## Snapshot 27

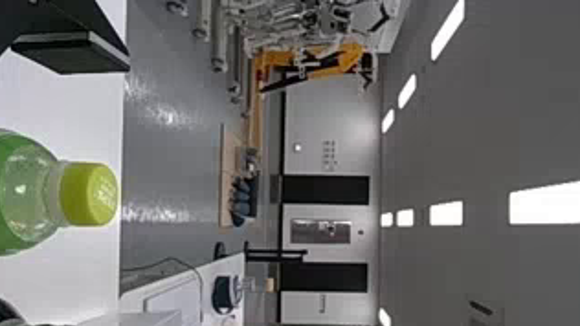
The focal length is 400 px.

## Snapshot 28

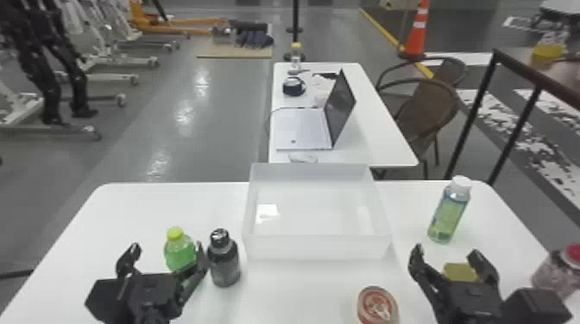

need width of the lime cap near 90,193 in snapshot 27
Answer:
0.025 metres
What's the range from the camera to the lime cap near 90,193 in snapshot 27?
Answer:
0.173 metres
